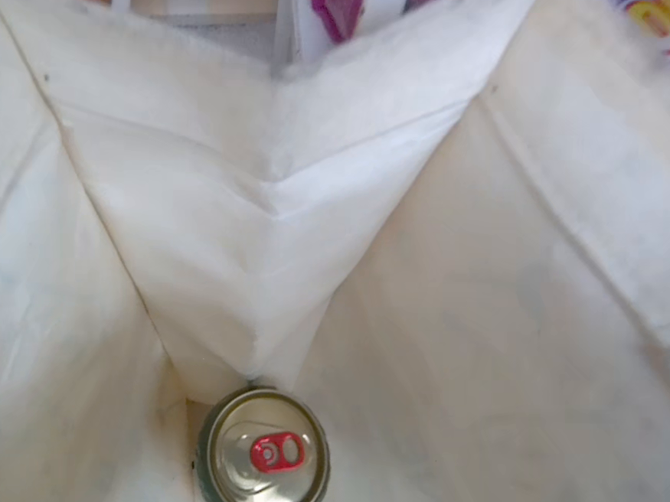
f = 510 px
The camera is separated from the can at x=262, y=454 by 22.7 centimeters.
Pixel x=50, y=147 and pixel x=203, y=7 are 48.5 centimeters apart.
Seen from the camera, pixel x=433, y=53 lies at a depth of 11.7 centimeters.
